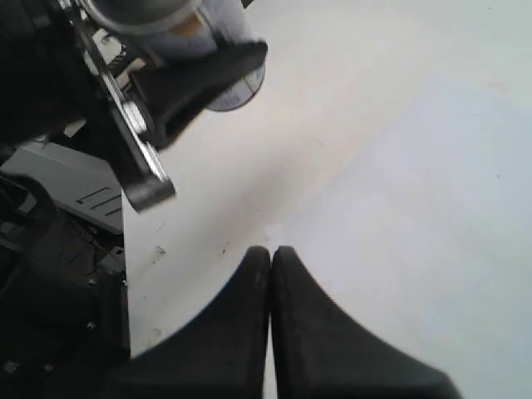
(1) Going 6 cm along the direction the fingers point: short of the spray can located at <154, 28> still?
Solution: yep
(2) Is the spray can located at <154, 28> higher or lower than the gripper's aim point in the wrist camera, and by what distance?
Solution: 7.4 cm up
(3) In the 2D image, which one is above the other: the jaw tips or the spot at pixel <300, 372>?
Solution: the jaw tips
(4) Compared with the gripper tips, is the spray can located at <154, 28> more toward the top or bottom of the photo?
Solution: top
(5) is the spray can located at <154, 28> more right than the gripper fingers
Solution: nope
